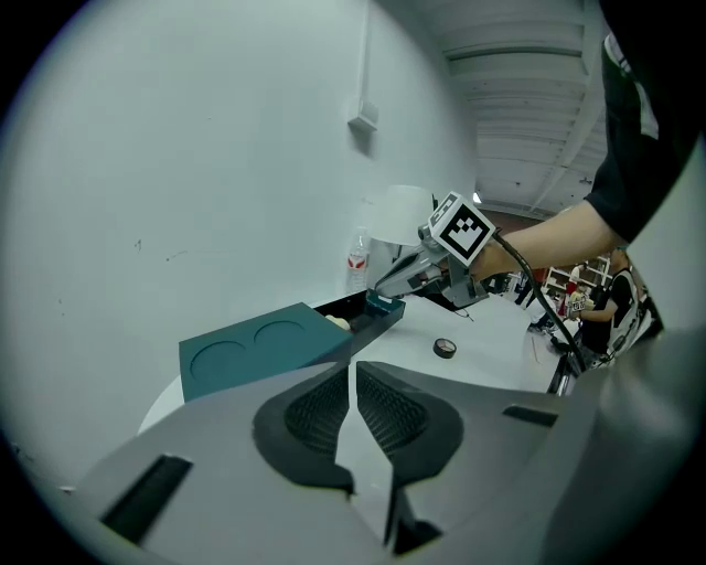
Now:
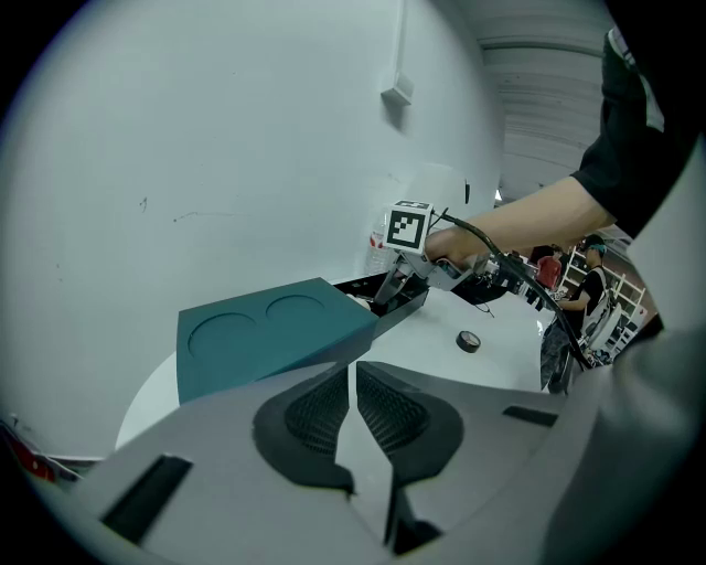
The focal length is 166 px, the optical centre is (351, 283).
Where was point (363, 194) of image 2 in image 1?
[337, 220]
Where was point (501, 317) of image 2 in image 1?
[481, 320]
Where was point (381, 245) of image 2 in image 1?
[358, 265]
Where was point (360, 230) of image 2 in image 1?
[338, 253]
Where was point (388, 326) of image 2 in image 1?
[368, 340]
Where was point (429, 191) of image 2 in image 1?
[400, 211]
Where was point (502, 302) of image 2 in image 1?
[483, 305]
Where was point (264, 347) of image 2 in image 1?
[254, 368]
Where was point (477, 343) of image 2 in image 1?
[452, 349]
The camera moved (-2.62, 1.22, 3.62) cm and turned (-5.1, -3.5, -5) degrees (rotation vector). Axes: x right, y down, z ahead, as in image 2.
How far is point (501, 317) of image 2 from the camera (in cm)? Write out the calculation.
Match in image 1: (481, 320)
Lens distortion: too large to triangulate
Estimated depth ~ 41.0 cm
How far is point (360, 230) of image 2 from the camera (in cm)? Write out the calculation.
Match in image 1: (338, 253)
Lens distortion: small
With the camera's turn undone = (338, 253) rotated by (5.1, 3.5, 5) degrees = (351, 237)
Shift in x = 351 - 360 = -9 px, too small to triangulate
Estimated depth ~ 45.9 cm
